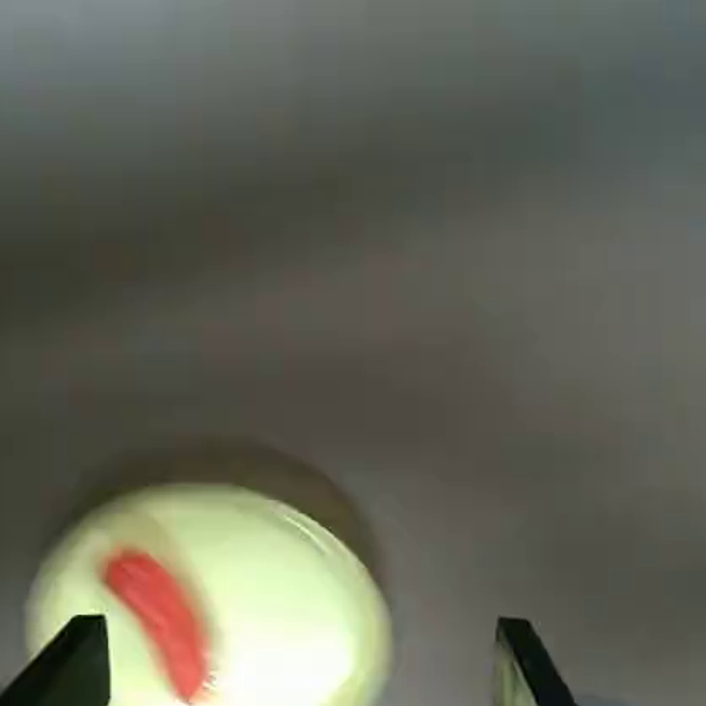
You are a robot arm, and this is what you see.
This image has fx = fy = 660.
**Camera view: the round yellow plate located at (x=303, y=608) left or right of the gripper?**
left

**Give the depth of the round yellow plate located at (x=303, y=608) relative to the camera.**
around 37.0 centimeters

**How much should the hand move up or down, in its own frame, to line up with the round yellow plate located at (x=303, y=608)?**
down 8.5 centimeters

